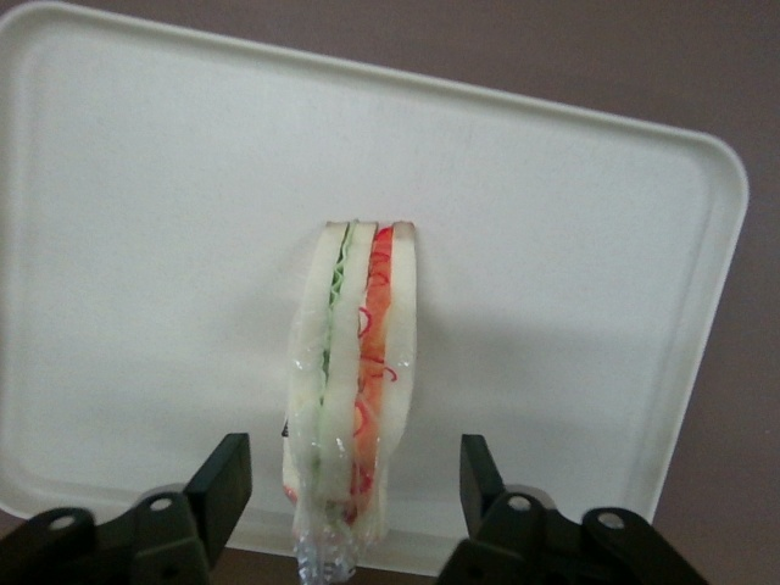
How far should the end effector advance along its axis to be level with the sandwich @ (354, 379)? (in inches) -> 0.8 in more.
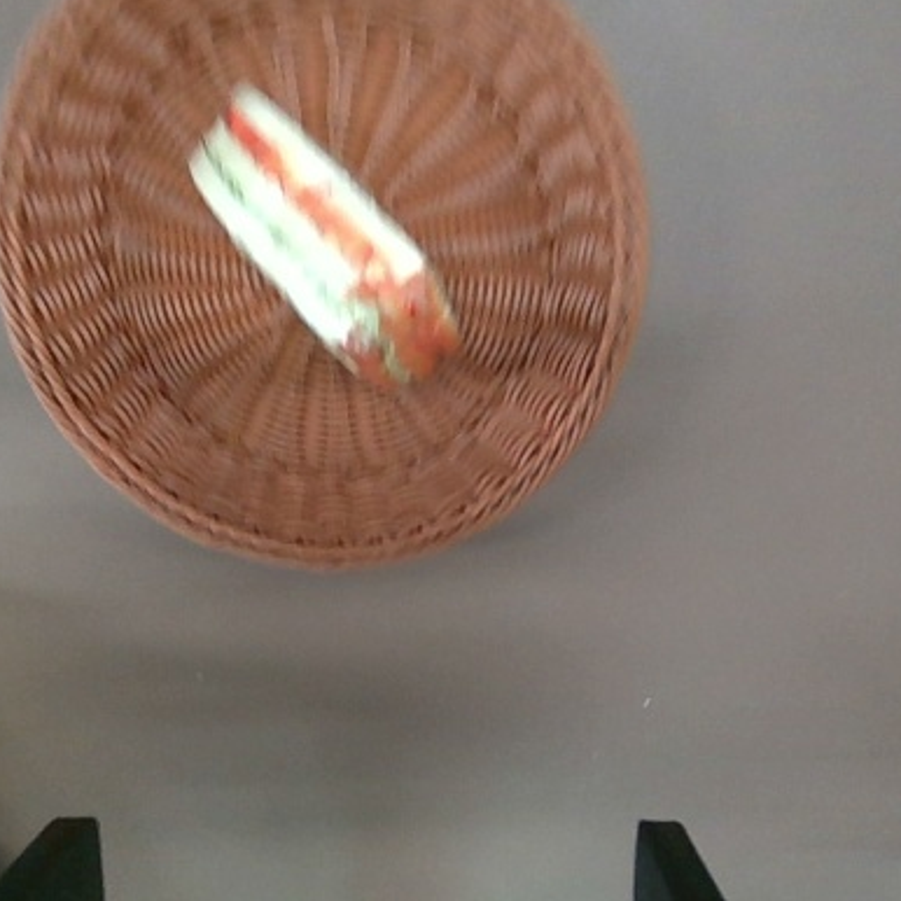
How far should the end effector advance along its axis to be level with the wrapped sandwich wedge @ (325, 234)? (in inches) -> 8.9 in more.
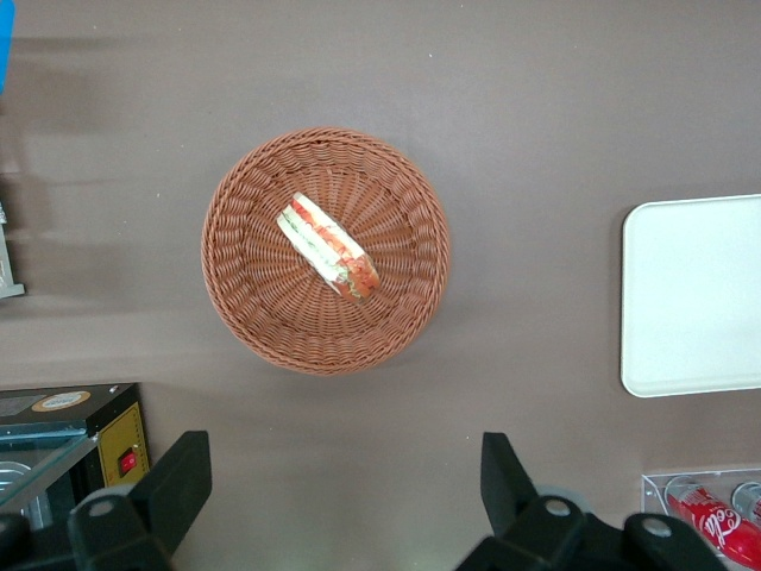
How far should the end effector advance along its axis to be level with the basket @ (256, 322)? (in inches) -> 16.5 in more.
